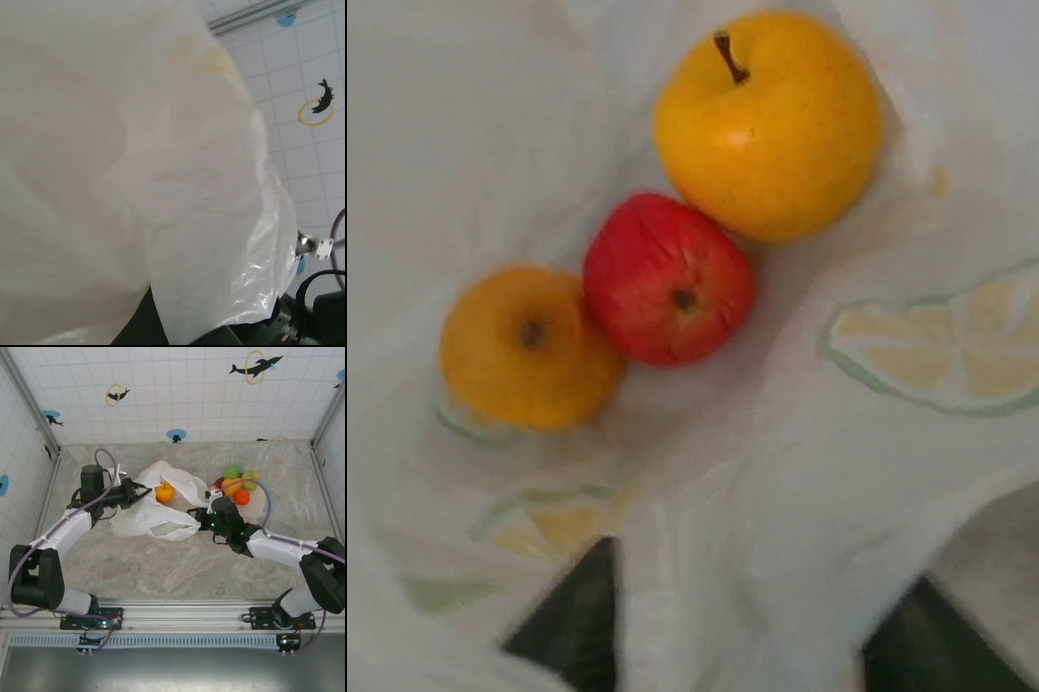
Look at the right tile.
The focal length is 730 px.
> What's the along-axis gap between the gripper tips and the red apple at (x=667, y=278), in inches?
approx. 6.4 inches
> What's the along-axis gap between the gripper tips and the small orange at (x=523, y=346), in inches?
approx. 6.2 inches
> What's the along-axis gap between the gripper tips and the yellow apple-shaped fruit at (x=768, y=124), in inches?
approx. 6.7 inches
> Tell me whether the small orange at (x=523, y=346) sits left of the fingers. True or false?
true
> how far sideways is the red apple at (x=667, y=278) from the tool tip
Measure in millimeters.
25 millimeters left
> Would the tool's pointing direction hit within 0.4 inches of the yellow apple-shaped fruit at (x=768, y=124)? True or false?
false
